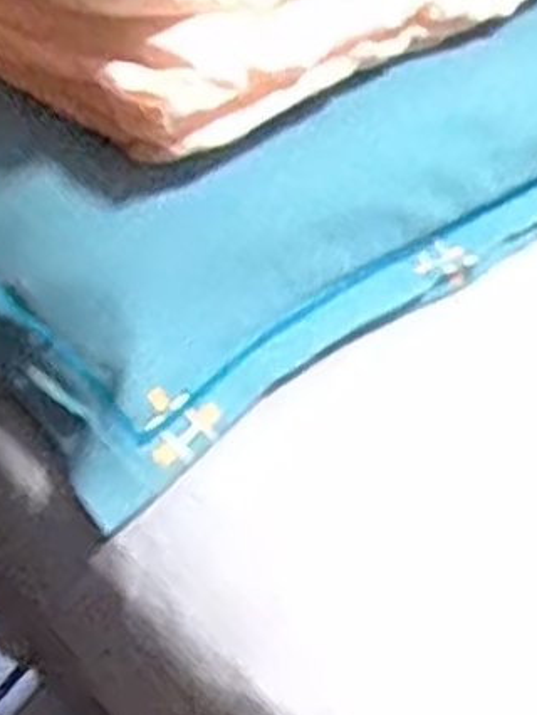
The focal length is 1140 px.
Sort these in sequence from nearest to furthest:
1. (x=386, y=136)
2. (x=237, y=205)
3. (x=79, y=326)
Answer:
1. (x=79, y=326)
2. (x=237, y=205)
3. (x=386, y=136)

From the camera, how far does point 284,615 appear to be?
428 millimetres

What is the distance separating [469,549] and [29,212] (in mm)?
247

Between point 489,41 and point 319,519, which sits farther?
point 489,41

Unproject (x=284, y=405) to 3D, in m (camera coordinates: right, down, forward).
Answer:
(0.007, 0.022, 0.509)

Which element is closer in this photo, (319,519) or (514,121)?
(319,519)

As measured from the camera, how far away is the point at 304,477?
475 millimetres

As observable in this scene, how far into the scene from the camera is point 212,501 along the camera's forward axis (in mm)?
467

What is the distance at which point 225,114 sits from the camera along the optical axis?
1.661 feet

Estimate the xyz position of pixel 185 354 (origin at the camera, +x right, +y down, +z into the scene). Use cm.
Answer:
(-3.6, -0.1, 49.2)

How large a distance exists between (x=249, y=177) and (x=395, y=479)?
16.4 centimetres

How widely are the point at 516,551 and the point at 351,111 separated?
0.849ft

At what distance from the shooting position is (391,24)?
0.608m

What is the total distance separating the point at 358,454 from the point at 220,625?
0.103 m

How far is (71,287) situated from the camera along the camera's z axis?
1.627 ft

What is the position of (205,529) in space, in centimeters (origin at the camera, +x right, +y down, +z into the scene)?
(-2.6, 7.0, 45.8)

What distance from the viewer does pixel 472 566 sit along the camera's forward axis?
445mm

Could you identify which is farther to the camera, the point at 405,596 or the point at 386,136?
the point at 386,136

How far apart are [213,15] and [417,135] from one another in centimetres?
14.2

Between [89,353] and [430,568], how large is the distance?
0.541 feet

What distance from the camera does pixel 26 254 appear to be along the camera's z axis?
51.5 centimetres

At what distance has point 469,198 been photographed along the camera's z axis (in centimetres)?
63.3

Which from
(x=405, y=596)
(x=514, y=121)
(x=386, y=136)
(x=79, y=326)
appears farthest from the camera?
(x=514, y=121)
